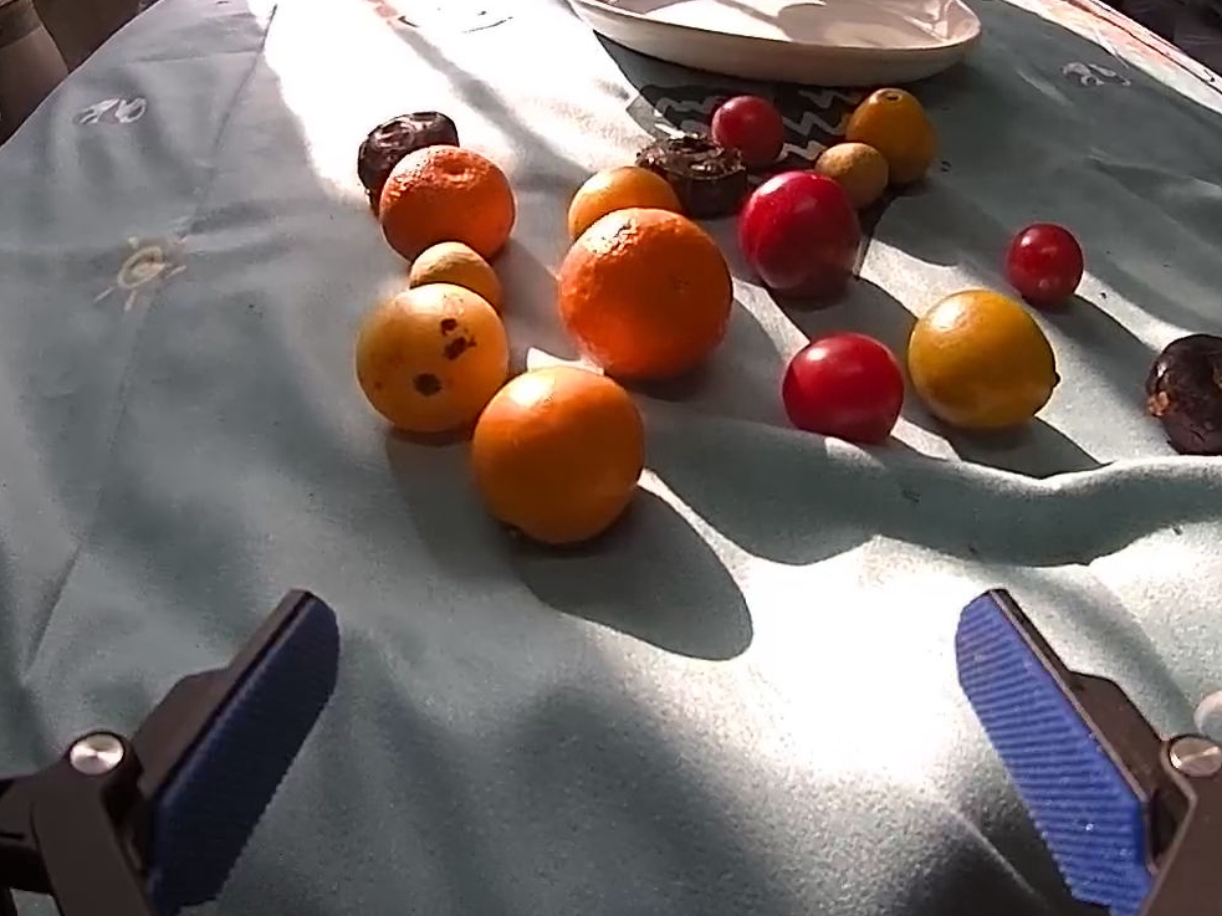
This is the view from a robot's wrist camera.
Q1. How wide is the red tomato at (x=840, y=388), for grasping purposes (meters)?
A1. Best guess: 0.03 meters.

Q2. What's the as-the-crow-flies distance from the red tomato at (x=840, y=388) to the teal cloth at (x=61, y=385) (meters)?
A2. The distance is about 0.24 meters.

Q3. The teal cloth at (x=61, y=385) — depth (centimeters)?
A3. Depth: 20 centimeters.

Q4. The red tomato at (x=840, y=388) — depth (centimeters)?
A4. 18 centimeters from the camera.

